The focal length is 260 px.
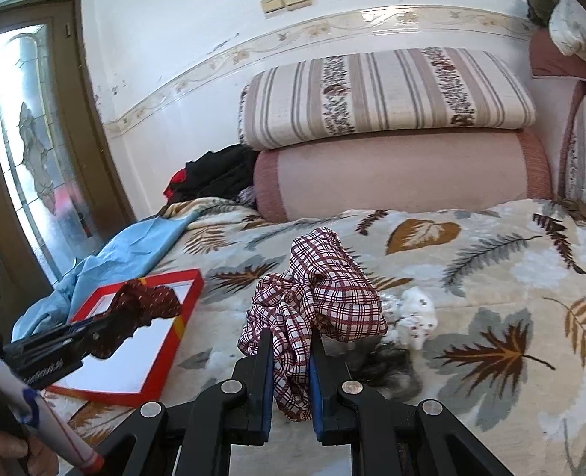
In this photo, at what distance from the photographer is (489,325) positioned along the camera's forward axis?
21.8 centimetres

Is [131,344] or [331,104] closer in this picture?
[131,344]

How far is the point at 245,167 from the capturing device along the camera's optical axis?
799 mm

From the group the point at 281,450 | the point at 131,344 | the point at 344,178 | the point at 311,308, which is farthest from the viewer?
the point at 344,178

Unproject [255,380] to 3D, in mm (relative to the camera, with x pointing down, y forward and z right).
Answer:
(46, 76, -12)

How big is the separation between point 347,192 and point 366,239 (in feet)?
0.607

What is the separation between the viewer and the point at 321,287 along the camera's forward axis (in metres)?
0.123

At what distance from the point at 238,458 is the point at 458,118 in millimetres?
646

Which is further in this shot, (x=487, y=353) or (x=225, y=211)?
(x=225, y=211)

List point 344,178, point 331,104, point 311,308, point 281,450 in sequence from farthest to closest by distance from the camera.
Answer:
point 344,178 → point 331,104 → point 281,450 → point 311,308

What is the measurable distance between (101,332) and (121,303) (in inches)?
1.40

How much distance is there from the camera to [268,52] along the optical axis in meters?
0.761

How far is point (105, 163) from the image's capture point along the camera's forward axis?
105.5 cm

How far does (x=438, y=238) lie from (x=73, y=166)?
55.72 inches

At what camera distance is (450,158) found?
0.493 metres

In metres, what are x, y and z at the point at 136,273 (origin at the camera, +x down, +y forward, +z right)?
(0.073, 0.530, -0.365)

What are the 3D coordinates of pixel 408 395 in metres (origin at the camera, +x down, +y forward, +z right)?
(0.132, 0.180, 0.102)

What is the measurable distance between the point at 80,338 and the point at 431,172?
0.637 meters

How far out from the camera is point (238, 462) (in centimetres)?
15.3

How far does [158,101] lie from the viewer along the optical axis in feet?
3.176

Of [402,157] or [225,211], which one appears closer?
[402,157]

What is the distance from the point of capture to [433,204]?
0.532 m

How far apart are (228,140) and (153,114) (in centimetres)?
44.5
